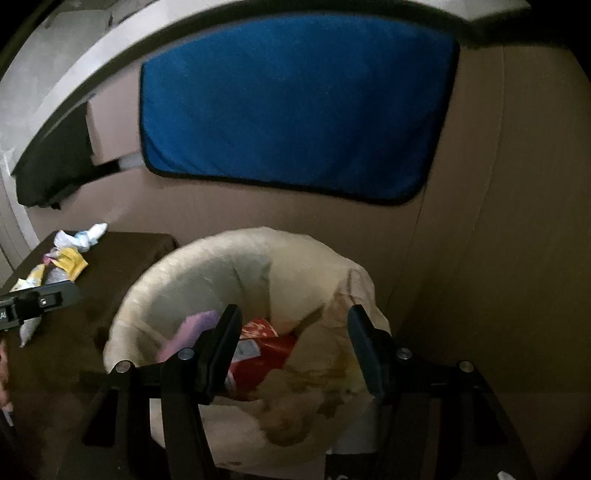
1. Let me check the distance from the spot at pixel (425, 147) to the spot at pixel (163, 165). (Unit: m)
Approximately 0.32 metres
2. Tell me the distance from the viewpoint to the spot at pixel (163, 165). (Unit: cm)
Approximately 25 centimetres
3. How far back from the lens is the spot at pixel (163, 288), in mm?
Approximately 210 millimetres
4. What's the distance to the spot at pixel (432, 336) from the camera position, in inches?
Approximately 11 inches
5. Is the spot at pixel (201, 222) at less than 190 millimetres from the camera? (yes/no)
No
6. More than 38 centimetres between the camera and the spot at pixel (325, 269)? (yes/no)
No
